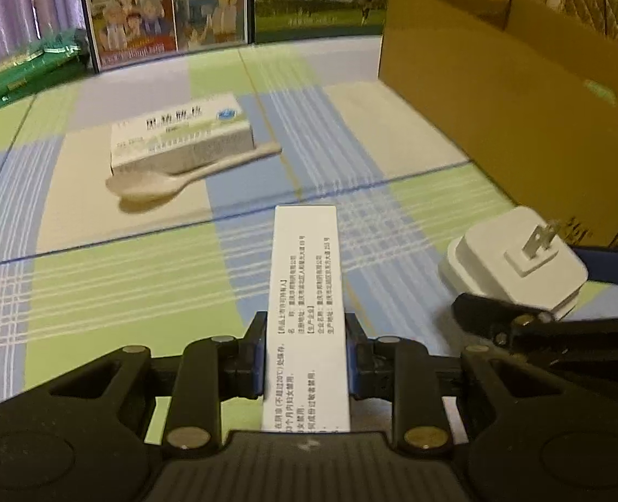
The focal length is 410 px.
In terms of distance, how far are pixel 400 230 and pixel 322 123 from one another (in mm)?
150

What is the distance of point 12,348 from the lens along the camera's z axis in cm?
21.1

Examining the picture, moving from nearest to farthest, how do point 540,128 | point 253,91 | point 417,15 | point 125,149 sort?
point 540,128 → point 125,149 → point 417,15 → point 253,91

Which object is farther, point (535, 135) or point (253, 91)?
point (253, 91)

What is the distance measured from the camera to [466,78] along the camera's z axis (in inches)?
12.67

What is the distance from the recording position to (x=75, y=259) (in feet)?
0.86

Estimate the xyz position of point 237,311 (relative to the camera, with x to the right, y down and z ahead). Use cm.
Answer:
(-4.4, 3.7, 24.6)

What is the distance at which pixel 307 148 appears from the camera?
0.36m

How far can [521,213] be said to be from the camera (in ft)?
0.61

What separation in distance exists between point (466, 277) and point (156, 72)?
1.471ft

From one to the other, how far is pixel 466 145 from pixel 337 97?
0.499 feet

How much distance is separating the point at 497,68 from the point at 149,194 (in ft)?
0.97

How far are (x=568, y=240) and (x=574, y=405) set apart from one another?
0.26 metres

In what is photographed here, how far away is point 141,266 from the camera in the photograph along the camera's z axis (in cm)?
26.5

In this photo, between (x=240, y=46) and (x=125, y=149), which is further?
(x=240, y=46)

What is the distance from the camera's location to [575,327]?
112mm

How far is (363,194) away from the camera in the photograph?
0.32 metres

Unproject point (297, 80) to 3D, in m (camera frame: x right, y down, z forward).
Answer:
(-0.014, -0.198, 0.447)

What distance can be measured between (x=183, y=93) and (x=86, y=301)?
0.898ft

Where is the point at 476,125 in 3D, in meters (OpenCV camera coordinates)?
(0.150, -0.110, 0.332)

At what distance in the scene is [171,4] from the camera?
42.7 centimetres

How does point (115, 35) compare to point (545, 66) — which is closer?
point (545, 66)

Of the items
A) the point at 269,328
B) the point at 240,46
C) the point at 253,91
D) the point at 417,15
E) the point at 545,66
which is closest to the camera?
the point at 269,328
